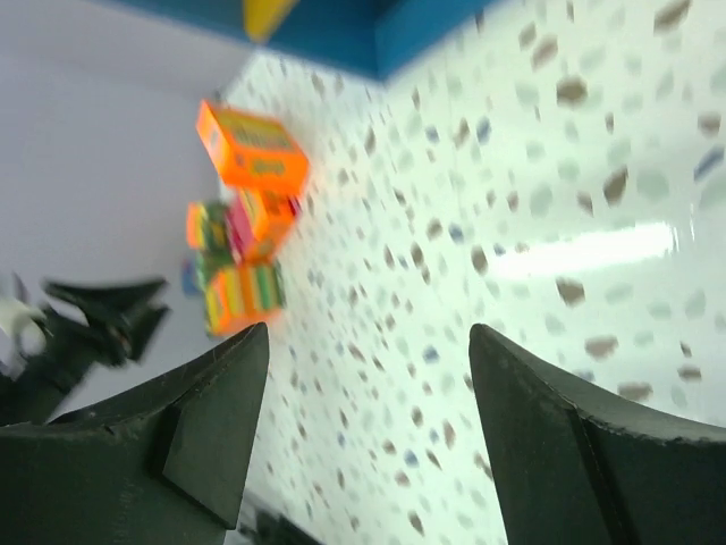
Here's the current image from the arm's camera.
Question: the depth at the point at x=207, y=204? No need to be exact. Answer in a sentence.
Answer: In camera coordinates, the point at x=207, y=204 has a depth of 689mm.

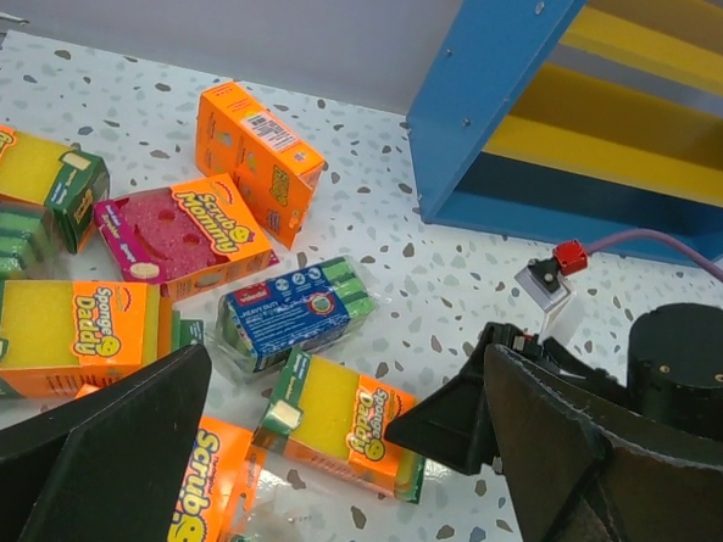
Question: the depth at the point at x=15, y=515? No need to be exact. Answer in a sentence.
Answer: In camera coordinates, the point at x=15, y=515 has a depth of 67mm.

